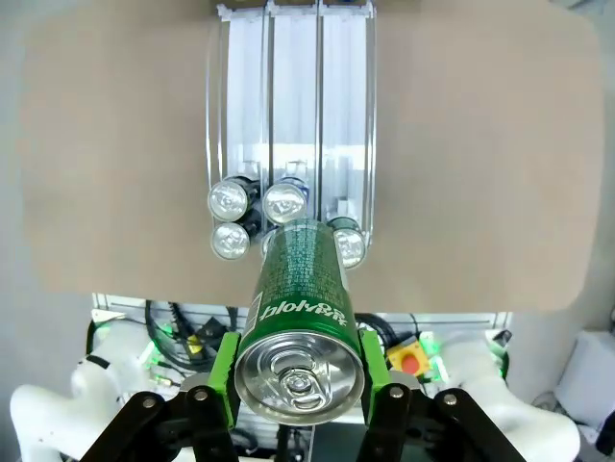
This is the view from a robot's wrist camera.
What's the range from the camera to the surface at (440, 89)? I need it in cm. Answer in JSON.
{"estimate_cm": 48.9}
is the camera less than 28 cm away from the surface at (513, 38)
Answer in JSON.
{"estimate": false}
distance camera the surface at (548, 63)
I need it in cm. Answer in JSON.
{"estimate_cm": 45.8}
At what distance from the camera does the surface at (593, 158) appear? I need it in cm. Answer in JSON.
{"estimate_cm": 49.5}
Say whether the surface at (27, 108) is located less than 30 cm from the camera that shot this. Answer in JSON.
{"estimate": false}
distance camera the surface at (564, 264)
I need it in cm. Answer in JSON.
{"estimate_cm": 55.1}
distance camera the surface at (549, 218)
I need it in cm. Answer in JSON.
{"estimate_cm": 53.0}
